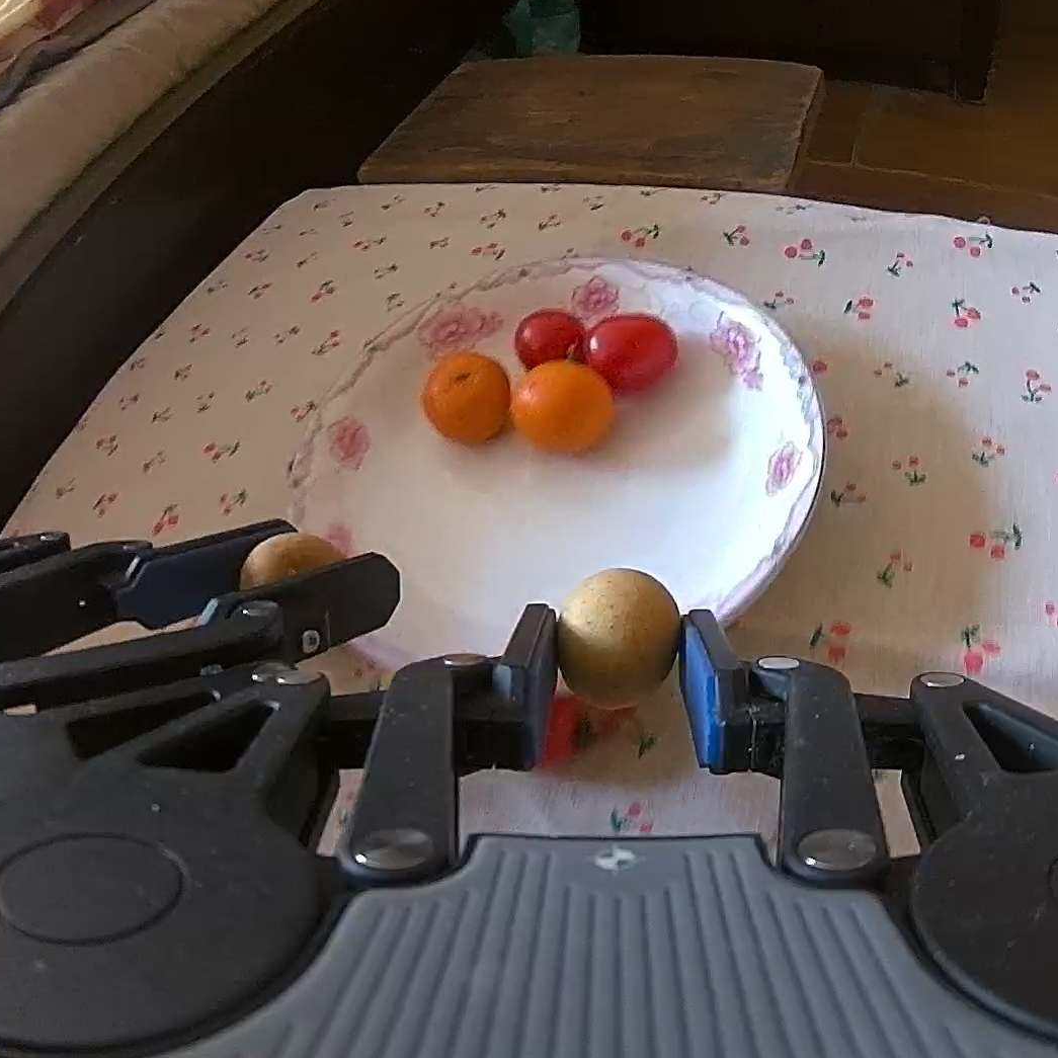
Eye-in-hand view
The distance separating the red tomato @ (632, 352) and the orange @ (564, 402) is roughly 1.3 in.
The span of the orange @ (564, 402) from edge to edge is 1.4 in.
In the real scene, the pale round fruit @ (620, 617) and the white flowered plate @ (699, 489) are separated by 5.0 in, point to point.
